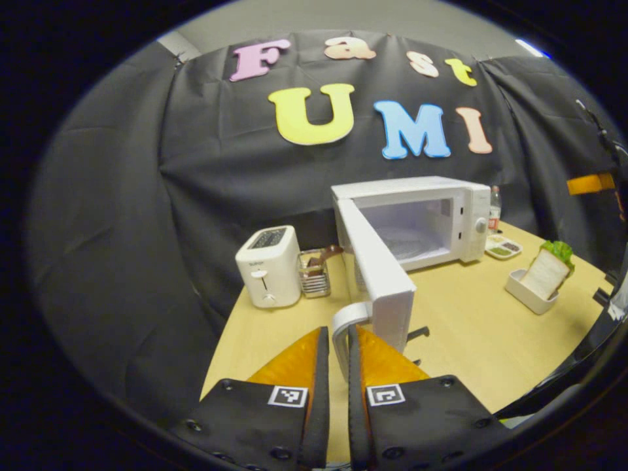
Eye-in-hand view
- Hey, which is nearer the camera, the spot at pixel (453, 305) or the spot at pixel (214, 235)?
[A] the spot at pixel (453, 305)
[B] the spot at pixel (214, 235)
- [A] the spot at pixel (453, 305)
- By what amount is the spot at pixel (411, 169) deeper than the spot at pixel (337, 291)?
[A] 8 inches
[B] 2 inches
[C] 3 inches
[D] 5 inches
- [A] 8 inches
- Need the farther of the spot at pixel (479, 331) and the spot at pixel (313, 183) from the camera.
[A] the spot at pixel (313, 183)
[B] the spot at pixel (479, 331)
- [A] the spot at pixel (313, 183)
- Depth estimate for the spot at pixel (279, 186), please.
[A] 30 inches
[B] 65 inches
[C] 313 inches
[D] 143 inches
- [A] 30 inches
- The spot at pixel (479, 331) from the spot at pixel (214, 235), distance?
[A] 56 inches
[B] 37 inches
- [B] 37 inches
- Determine the distance from the spot at pixel (411, 169) to the spot at pixel (279, 186).
[A] 41 inches
[B] 22 inches
[C] 11 inches
[D] 6 inches
- [B] 22 inches
